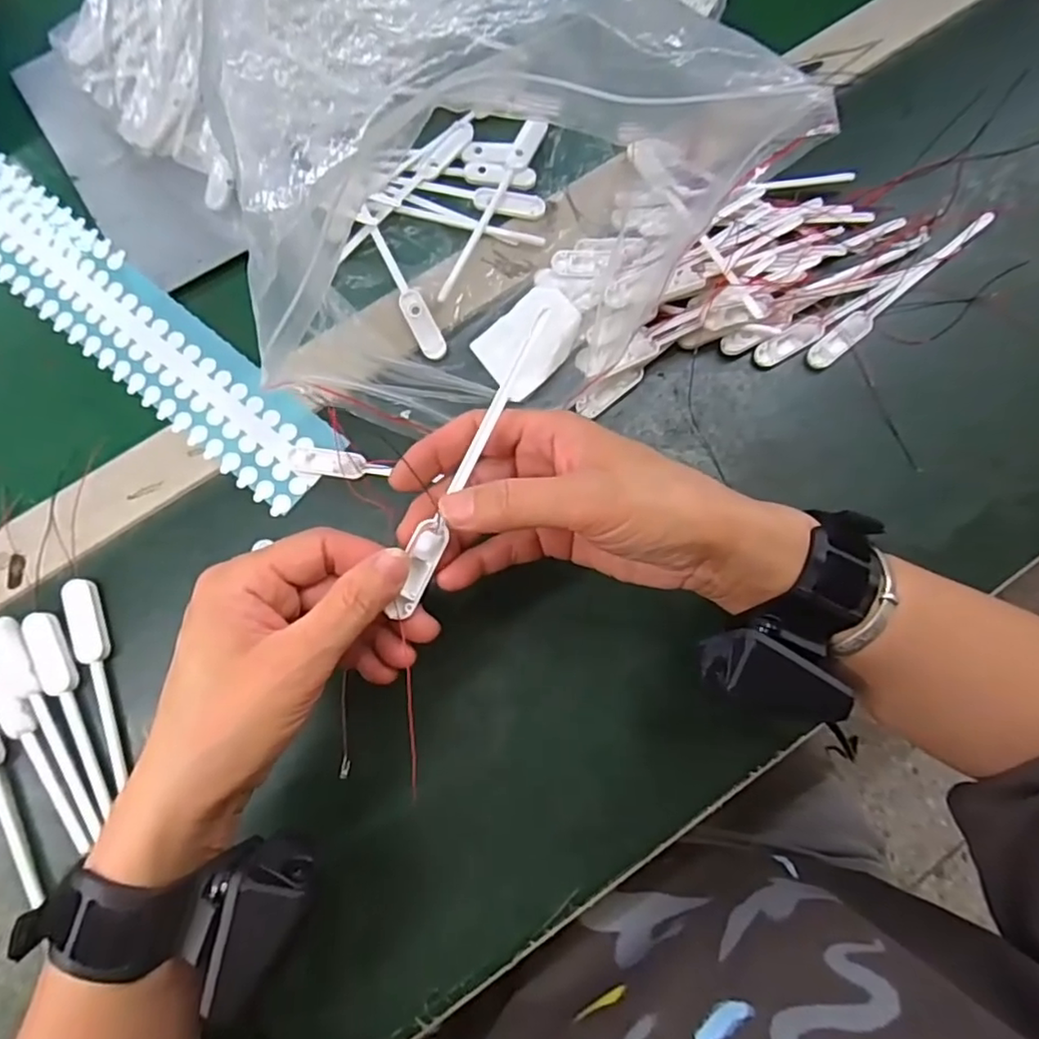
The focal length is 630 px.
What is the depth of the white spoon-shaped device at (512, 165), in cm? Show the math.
Endpoints: (539, 121), (440, 303)
Actual size ≈ 12.8 cm
Apparent size = sqrt((539 - 440)^2 + (303 - 121)^2) = 207 px
Depth = focal length * actual size / apparent size = 630 * 12.8 / 207 = 39.0 cm
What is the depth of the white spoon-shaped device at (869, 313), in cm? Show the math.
Endpoints: (807, 366), (989, 212)
Actual size ≈ 14.1 cm
Apparent size = sqrt((989 - 807)^2 + (366 - 212)^2) = 238 px
Depth = focal length * actual size / apparent size = 630 * 14.1 / 238 = 37.3 cm
